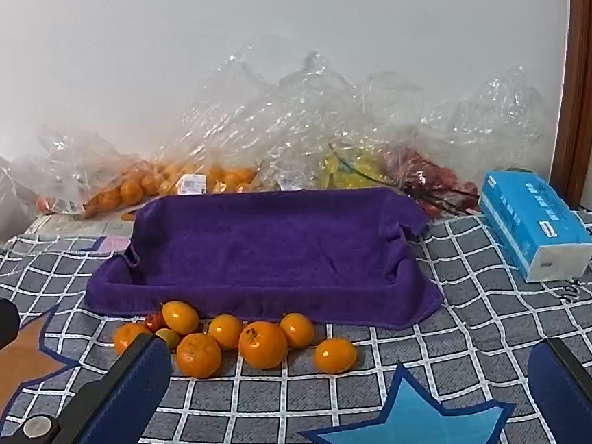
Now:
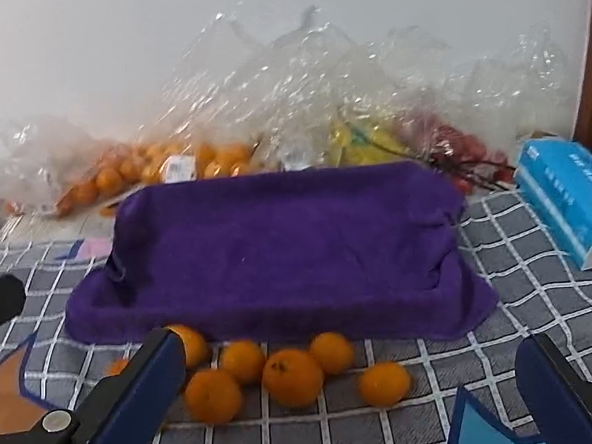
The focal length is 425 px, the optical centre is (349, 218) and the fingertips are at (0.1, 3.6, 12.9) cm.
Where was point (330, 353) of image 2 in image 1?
[295, 329]
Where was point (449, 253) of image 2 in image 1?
[403, 259]
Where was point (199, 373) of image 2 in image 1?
[189, 336]
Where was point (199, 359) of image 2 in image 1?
[190, 328]
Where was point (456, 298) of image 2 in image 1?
[405, 295]
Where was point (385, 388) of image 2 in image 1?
[334, 358]
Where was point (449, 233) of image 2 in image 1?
[405, 244]
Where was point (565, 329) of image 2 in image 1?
[500, 326]
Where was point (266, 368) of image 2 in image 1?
[242, 334]
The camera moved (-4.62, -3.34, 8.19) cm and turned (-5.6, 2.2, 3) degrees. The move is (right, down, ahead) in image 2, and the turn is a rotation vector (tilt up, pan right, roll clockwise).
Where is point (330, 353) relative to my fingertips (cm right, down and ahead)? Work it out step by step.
Same point in image 1: (295, 329)
Lens distortion: small
Corrected for the turn = (295, 329) rotated by (5.6, -2.2, -3) degrees = (284, 289)
Shift in y = 289 - 353 = -64 px
Pixels from centre = 289 - 218 = 71 px
Depth = (focal length * move down - pixels from centre * move ahead) / shift = (425 * (-3.34) - 71 * 8.19) / (-64) = (-1419.5 - 581.49) / (-64) = -2000.99 / (-64) = 31.3 cm
Right of the camera ~ -1.4 cm
Down from the camera ~ 10.3 cm
Offset = (right, down, depth) - fingertips = (-1.4, 10.3, 31.3) - (0.1, 3.6, 12.9) = (-1.5, 6.7, 18.4) cm
Would the fingertips close on that exact spot? no
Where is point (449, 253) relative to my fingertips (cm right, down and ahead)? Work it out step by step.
Same point in image 1: (403, 259)
Lens distortion: small
Corrected for the turn = (403, 259) rotated by (5.6, -2.2, -3) degrees = (387, 215)
Shift in x = 387 - 449 = -62 px
Pixels from centre = 387 - 349 = 38 px
Depth = (focal length * move right - pixels from centre * move ahead) / shift = (425 * (-4.62) - 38 * 8.19) / (-62) = (-1963.5 - 311.22) / (-62) = -2274.72 / (-62) = 36.7 cm
Right of the camera ~ 8.8 cm
Down from the camera ~ 3.1 cm
Offset = (right, down, depth) - fingertips = (8.8, 3.1, 36.7) - (0.1, 3.6, 12.9) = (8.7, -0.5, 23.8) cm
Would the fingertips close on that exact spot? no
